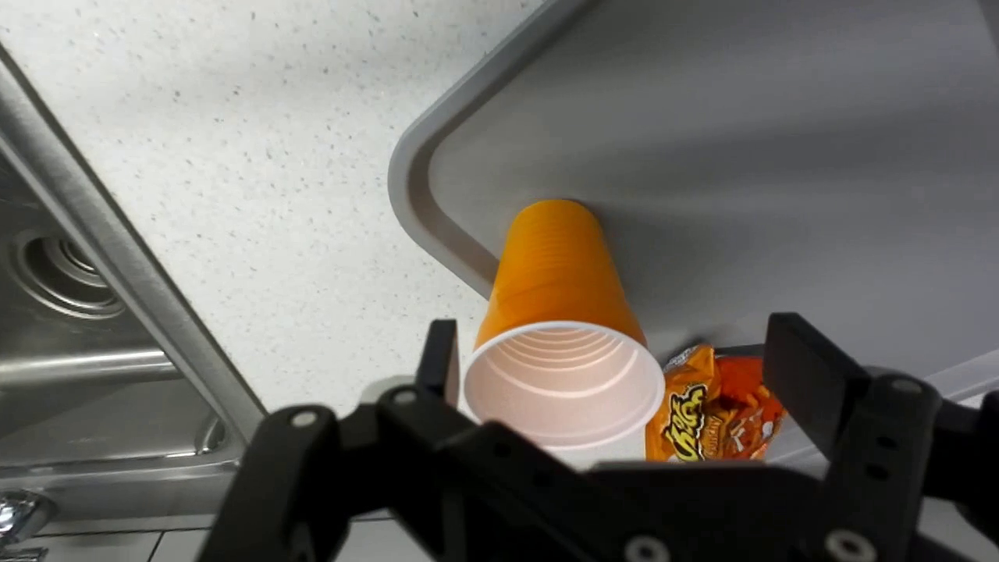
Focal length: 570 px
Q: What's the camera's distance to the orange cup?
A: 31.0 cm
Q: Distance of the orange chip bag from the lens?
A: 36.6 cm
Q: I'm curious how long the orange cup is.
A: 11.2 cm
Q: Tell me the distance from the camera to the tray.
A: 29.9 cm
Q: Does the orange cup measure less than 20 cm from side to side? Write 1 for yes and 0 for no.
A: 1
